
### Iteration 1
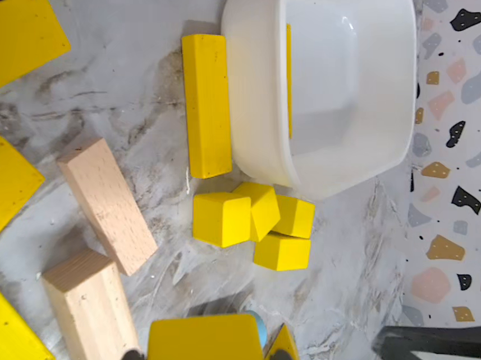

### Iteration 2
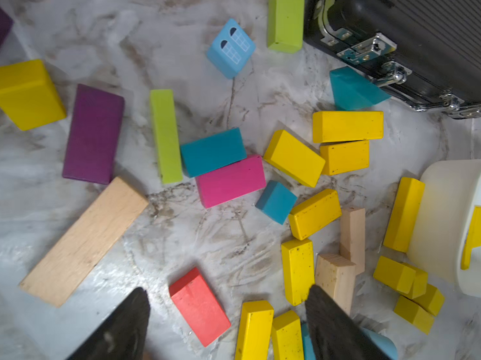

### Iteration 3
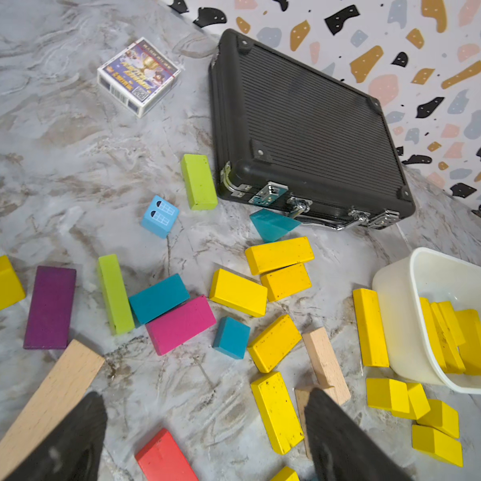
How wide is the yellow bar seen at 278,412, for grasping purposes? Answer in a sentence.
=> The physical width of the yellow bar seen at 278,412 comes out to 3.3 cm.
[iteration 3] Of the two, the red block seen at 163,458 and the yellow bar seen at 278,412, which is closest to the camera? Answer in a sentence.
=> Comparing how far the red block seen at 163,458 and the yellow bar seen at 278,412 are from the camera, the nearer is the red block.
